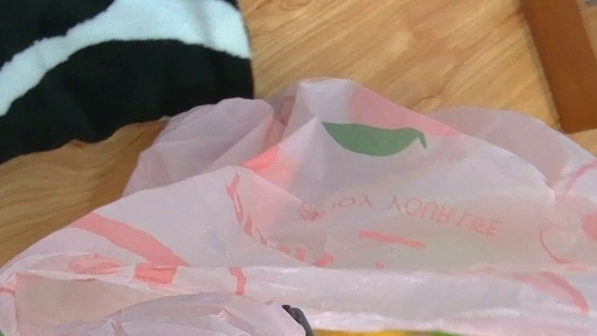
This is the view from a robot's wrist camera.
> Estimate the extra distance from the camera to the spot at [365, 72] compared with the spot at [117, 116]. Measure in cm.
10.2
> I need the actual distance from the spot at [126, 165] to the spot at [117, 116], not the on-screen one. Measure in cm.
3.3
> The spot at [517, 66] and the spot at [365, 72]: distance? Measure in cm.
14.2
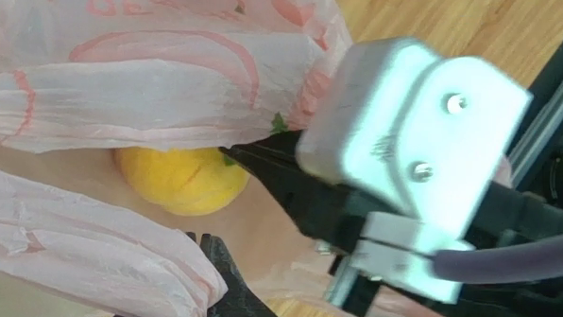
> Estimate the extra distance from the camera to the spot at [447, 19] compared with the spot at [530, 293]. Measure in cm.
34.0
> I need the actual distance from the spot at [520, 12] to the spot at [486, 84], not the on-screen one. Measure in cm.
46.8
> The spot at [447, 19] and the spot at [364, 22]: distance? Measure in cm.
9.1
